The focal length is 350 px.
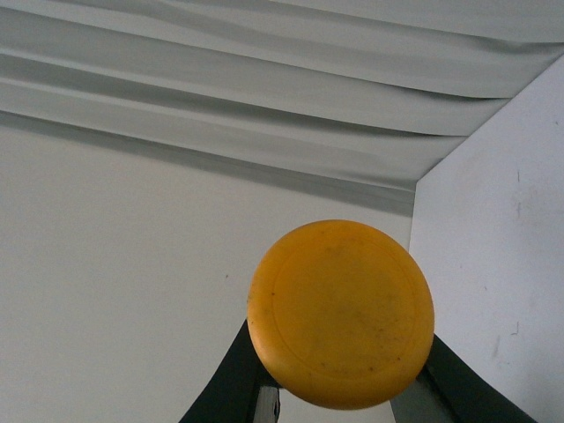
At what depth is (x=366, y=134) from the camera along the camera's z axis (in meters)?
0.66

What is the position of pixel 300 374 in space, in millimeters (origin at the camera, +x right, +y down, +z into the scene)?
(3, 28, 62)

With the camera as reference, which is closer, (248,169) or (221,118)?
(221,118)

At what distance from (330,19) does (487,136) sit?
0.34m

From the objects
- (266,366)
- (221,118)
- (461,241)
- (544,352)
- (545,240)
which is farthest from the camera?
(221,118)

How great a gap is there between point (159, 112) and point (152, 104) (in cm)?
2.6

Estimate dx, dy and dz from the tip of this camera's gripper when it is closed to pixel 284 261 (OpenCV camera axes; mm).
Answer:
(-8, -13, -30)

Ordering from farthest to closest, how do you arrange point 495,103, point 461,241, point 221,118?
point 221,118, point 461,241, point 495,103

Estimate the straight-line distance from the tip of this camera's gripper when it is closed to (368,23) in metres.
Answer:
0.42

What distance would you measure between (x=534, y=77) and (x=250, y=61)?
39.6 cm

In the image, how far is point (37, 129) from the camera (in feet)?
2.78

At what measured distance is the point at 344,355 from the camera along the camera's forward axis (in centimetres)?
6.3

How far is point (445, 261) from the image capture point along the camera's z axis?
64.6 centimetres

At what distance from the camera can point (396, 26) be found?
0.42m

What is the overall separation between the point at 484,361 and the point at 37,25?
78.2 centimetres

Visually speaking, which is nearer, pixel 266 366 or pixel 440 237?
pixel 266 366

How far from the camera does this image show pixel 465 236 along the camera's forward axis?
593 millimetres

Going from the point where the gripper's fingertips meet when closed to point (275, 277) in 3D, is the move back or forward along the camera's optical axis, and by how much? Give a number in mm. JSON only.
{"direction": "back", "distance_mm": 31}

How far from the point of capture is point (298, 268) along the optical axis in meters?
0.07

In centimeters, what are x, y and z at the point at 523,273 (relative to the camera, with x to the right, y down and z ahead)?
(30.3, 7.3, 43.8)

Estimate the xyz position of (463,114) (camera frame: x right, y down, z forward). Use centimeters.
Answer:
(29.5, -16.7, 57.0)

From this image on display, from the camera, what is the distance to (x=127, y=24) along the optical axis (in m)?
0.46

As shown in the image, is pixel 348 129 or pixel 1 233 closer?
pixel 348 129

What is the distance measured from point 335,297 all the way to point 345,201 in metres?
0.80

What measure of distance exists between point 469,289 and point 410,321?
565 millimetres

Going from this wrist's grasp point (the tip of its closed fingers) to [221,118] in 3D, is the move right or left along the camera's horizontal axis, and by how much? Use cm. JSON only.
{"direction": "left", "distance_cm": 12.4}

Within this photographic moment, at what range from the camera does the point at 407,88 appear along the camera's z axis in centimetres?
52.1
